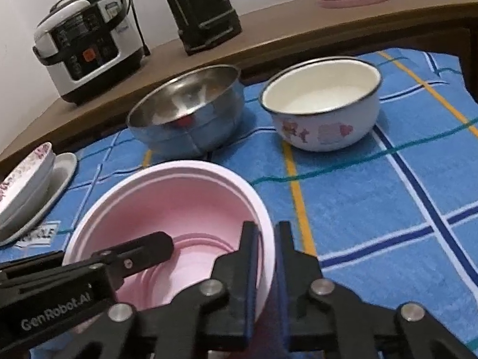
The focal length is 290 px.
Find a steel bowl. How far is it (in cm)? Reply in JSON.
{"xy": [190, 113], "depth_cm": 23.7}
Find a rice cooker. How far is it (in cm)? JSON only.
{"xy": [90, 46], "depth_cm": 44.6}
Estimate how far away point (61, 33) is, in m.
0.410
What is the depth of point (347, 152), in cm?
23.1
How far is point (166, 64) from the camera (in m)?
0.497
